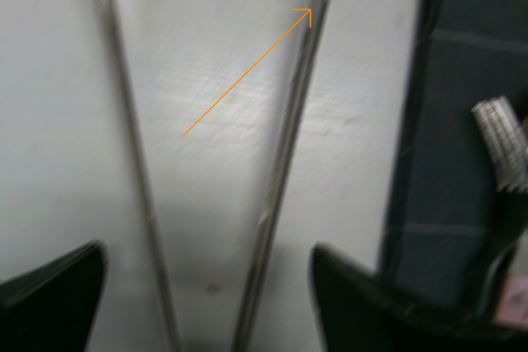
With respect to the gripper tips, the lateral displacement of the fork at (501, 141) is 13.3 cm to the right.
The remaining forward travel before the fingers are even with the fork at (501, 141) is 4.8 cm.
